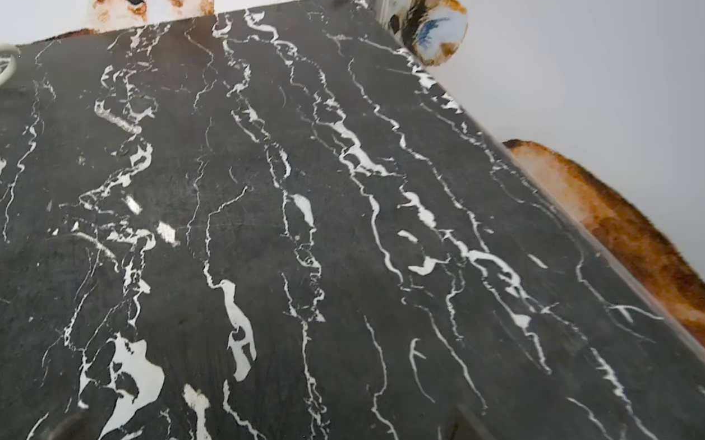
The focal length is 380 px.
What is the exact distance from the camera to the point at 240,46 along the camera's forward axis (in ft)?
1.13

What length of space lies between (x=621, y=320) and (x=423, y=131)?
6.02 inches

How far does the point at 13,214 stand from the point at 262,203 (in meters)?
0.16

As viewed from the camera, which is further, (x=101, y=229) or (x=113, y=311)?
(x=101, y=229)

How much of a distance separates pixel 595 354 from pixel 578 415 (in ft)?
0.10

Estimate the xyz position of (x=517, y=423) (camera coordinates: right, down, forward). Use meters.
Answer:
(0.068, 0.081, 0.181)

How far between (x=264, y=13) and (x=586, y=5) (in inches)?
10.76

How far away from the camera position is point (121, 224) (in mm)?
208

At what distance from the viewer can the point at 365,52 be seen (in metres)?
0.36

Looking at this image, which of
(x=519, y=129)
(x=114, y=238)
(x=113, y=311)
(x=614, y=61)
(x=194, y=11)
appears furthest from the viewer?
(x=194, y=11)

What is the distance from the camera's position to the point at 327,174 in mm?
257

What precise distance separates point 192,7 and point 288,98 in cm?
20.3

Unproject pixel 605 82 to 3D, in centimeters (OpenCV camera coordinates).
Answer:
(15.6, -8.2, 28.1)

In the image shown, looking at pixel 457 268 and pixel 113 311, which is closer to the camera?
pixel 113 311

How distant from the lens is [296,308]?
195 mm

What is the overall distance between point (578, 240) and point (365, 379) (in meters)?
0.15

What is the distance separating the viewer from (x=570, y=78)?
30.0 centimetres

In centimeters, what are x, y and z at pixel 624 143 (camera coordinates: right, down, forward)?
(16.5, -4.5, 27.9)

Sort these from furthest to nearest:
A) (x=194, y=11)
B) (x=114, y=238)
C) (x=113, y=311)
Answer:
(x=194, y=11)
(x=114, y=238)
(x=113, y=311)

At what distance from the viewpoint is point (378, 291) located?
20.9 centimetres

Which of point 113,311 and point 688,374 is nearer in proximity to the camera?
point 113,311

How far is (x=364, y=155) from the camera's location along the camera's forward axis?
0.27 m

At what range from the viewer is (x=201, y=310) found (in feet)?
0.61
